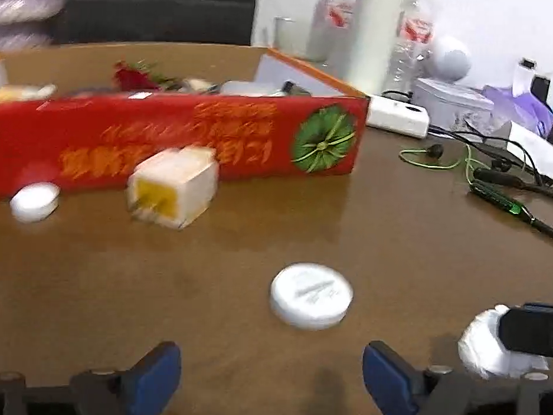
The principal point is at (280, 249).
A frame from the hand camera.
**Question:** Suppose the camera sits at the origin with axes x right, y down, z forward. Where, in cm, is the cream plug adapter?
**Answer:** -6.0, -3.2, 25.6

